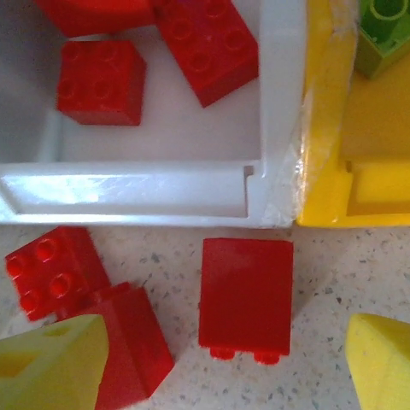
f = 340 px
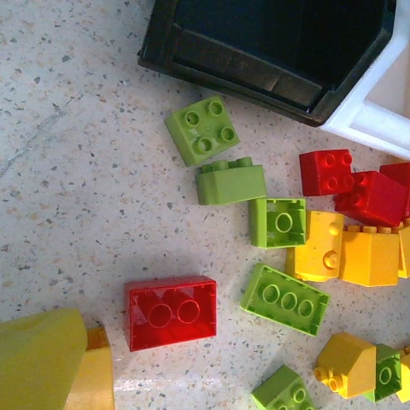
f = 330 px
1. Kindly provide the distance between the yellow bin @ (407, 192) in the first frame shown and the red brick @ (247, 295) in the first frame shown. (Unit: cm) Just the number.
6.0
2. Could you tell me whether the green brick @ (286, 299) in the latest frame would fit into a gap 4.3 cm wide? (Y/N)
Y
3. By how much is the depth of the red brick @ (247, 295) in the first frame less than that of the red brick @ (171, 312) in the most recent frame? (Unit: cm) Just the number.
6.6
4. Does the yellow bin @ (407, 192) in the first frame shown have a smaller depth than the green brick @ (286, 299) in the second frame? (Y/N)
Y
